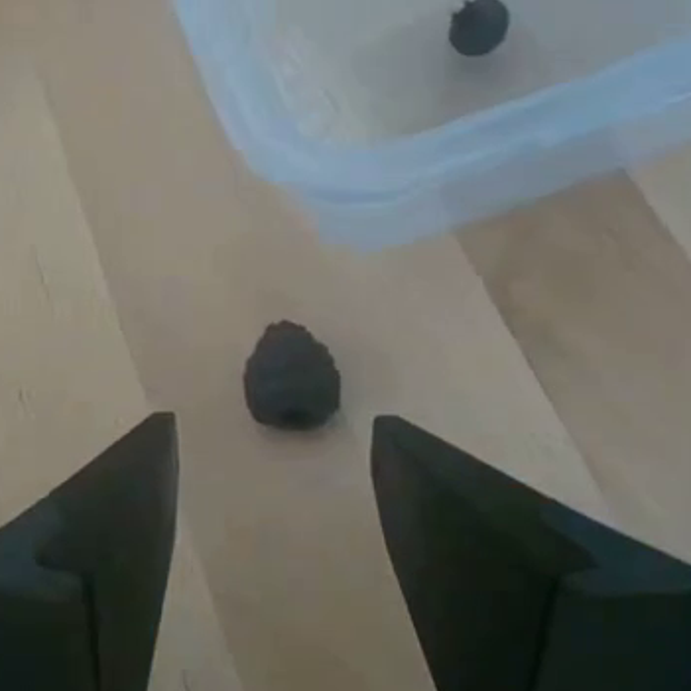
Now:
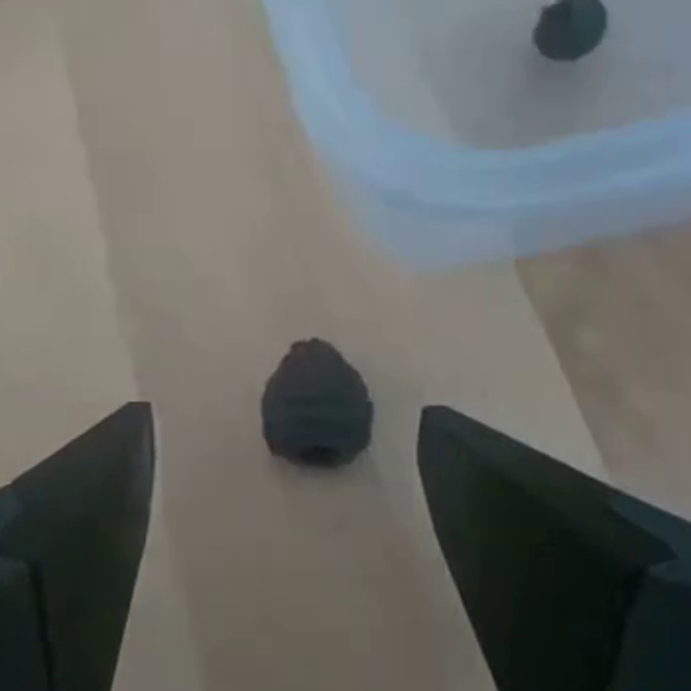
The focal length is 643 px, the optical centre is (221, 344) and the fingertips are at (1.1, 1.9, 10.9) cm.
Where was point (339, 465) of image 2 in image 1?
[314, 427]
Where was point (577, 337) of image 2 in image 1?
[515, 291]
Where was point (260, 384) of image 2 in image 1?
[241, 364]
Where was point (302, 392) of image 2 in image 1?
[277, 368]
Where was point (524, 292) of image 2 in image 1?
[463, 258]
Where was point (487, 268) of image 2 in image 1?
[427, 241]
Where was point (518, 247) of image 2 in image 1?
[454, 219]
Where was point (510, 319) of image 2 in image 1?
[454, 283]
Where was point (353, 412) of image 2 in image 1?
[323, 381]
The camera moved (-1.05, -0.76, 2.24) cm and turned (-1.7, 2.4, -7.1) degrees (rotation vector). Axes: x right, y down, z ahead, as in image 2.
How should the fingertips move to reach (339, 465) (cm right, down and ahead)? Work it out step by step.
In image 1: (314, 427)
Lens distortion: small
Without the rotation = (314, 427) rotated by (1.7, -2.4, 7.1) degrees = (277, 416)
Shift in x = 277 - 339 = -62 px
Pixels from centre = 277 - 221 = 56 px
Depth = (focal length · move right - pixels from centre · move ahead) / shift = (643 · (-1.05) - 56 · 2.24) / (-62) = (-675.15 - 125.44) / (-62) = -800.59 / (-62) = 12.9 cm
Right of the camera = (x - centre x) · depth / focal length = (339 - 221) · 12.9 / 643 = 2.4 cm
Down from the camera = (y - centre y) · depth / focal length = (465 - 344) · 12.9 / 643 = 2.4 cm
From the fingertips = (right, down, depth) - fingertips = (2.4, 2.4, 12.9) - (1.1, 1.9, 10.9) = (1.3, 0.5, 2.0) cm
Would the fingertips close on that exact spot? no
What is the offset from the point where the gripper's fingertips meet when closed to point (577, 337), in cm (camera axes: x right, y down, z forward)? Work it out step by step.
In image 1: (515, 291)
Lens distortion: small
Without the rotation = (515, 291) rotated by (1.7, -2.4, 7.1) degrees = (489, 307)
Shift in x = 489 - 577 = -88 px
Pixels from centre = 489 - 221 = 268 px
Depth = (focal length · move right - pixels from centre · move ahead) / shift = (643 · (-1.05) - 268 · 2.24) / (-88) = (-675.15 - 600.32) / (-88) = -1275.47 / (-88) = 14.5 cm
Right of the camera = (x - centre x) · depth / focal length = (577 - 221) · 14.5 / 643 = 8.0 cm
Down from the camera = (y - centre y) · depth / focal length = (337 - 344) · 14.5 / 643 = -0.2 cm
From the fingertips = (right, down, depth) - fingertips = (8.0, -0.2, 14.5) - (1.1, 1.9, 10.9) = (6.9, -2.1, 3.6) cm
Would the fingertips close on that exact spot? no
